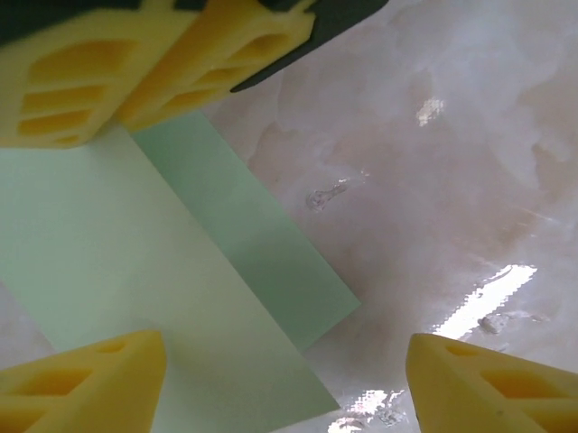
<question>is the point at x=349, y=112 further away than 6 cm from cam</question>
<answer>Yes</answer>
<question>is the point at x=174, y=296 further away than 7 cm from cam</question>
<answer>Yes</answer>
<question>is the point at x=498, y=182 further away than 30 cm from cam</question>
<answer>No</answer>
<question>is the point at x=252, y=225 further away than 9 cm from cam</question>
<answer>Yes</answer>
<question>is the point at x=573, y=254 further away than 28 cm from cam</question>
<answer>No</answer>
